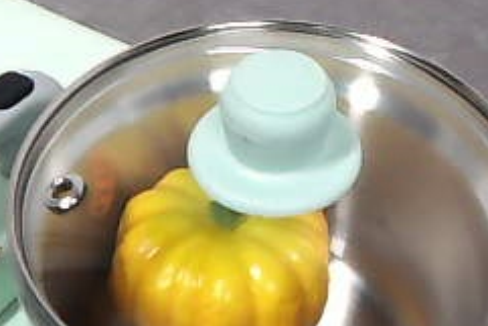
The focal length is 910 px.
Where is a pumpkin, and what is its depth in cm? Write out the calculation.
Position in the image: (221, 288)
Endpoints: (116, 245), (320, 312)
Span in pixels = √((320 − 116)² + (312 − 245)²) = 215 px
True span ≈ 7.5 cm
Depth = focal length × true span ÷ span in pixels = 910 × 7.5 ÷ 215 = 31.7 cm
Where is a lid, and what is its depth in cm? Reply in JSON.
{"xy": [438, 225], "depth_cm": 30.6}
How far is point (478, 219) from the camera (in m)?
0.284
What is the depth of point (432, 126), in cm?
29.5
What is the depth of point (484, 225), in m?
0.281
